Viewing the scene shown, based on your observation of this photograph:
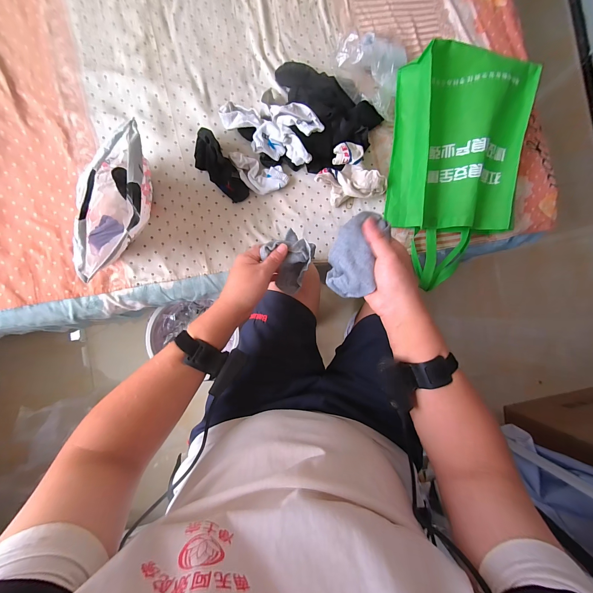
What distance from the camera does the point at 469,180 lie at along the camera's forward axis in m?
0.570

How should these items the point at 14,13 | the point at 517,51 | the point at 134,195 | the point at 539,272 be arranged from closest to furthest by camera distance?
1. the point at 134,195
2. the point at 14,13
3. the point at 517,51
4. the point at 539,272

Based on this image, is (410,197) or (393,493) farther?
(410,197)

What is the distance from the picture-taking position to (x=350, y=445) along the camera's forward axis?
33.6 centimetres

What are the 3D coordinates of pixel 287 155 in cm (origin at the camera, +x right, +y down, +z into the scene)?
(-2.0, -31.8, 58.4)

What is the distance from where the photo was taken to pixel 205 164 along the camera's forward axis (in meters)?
0.580

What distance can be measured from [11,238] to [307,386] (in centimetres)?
68.3

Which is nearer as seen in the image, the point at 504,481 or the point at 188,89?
the point at 504,481

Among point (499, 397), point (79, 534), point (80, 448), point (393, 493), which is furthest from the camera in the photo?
point (499, 397)

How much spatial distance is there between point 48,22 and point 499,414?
1832 millimetres

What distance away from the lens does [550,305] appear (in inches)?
47.19

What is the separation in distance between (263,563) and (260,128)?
0.680 m

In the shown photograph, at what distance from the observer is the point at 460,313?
43.45 inches

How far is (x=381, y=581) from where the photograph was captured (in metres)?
0.181

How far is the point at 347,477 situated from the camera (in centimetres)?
27.8

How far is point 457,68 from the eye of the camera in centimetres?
55.6

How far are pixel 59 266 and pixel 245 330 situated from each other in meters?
0.429

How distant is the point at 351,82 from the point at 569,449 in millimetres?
1274

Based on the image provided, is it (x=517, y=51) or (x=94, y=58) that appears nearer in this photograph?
(x=94, y=58)

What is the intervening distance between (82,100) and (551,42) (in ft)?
6.439

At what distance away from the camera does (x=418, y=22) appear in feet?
2.116

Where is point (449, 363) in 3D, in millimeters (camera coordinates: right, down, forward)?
(199, 87, 337)

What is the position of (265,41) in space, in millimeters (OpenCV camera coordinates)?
(-73, -607, 616)
